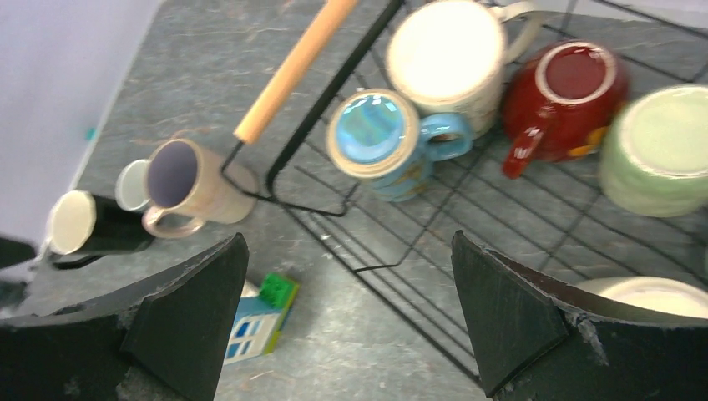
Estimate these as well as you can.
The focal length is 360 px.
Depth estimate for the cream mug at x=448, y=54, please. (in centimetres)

30.7cm

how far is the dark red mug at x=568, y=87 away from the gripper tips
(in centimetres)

26.1cm

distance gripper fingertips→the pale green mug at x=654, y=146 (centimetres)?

25.5cm

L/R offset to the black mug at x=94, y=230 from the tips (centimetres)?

left: 32.6cm

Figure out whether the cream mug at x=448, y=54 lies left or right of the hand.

right

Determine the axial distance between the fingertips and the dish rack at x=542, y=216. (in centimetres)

14.1cm

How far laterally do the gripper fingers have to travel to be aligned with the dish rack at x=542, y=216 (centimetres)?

right: 19.8cm

